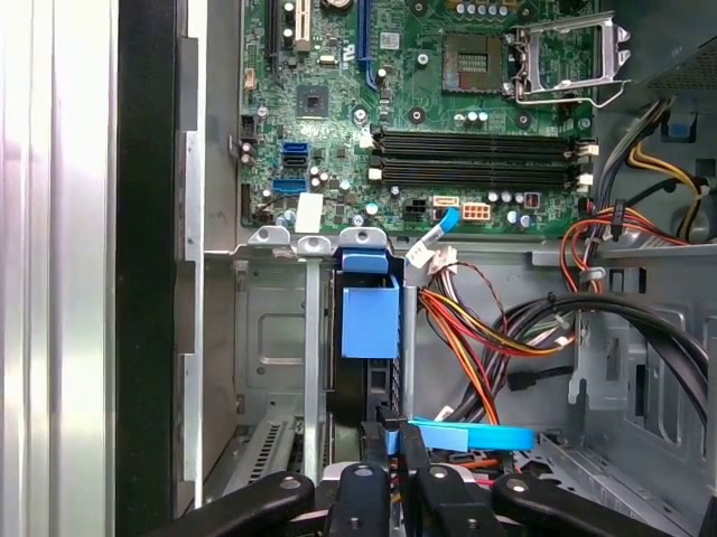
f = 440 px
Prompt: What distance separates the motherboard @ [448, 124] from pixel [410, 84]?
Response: approximately 3.8cm

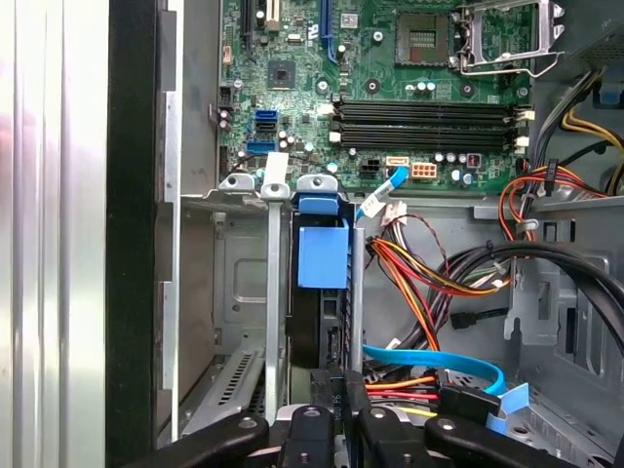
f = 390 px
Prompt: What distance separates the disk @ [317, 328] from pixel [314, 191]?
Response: approximately 6.0cm

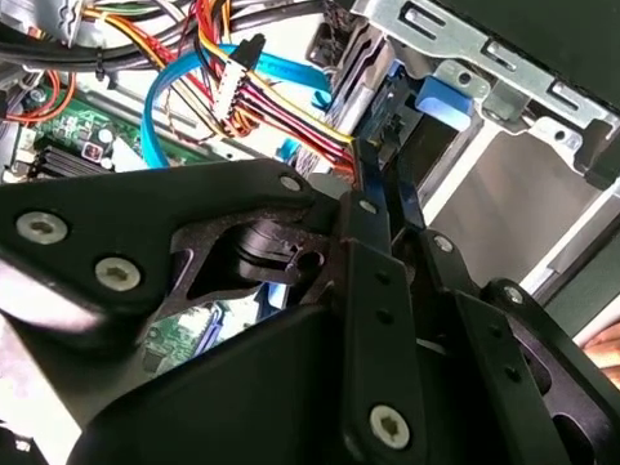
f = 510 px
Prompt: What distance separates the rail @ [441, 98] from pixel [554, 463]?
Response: approximately 10.3cm

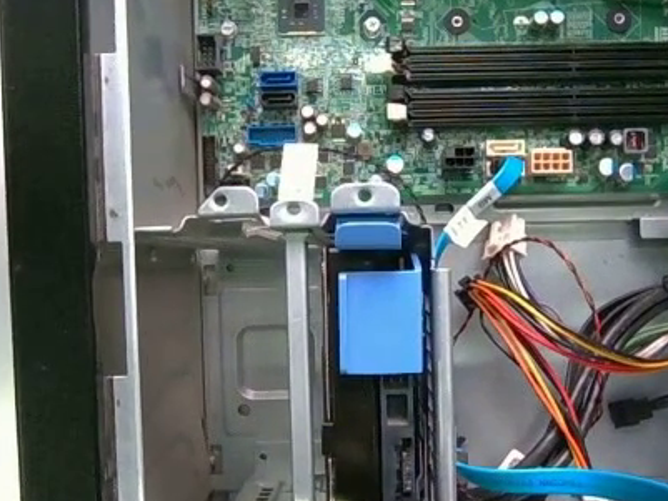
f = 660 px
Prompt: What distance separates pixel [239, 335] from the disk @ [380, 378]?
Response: approximately 16.7cm

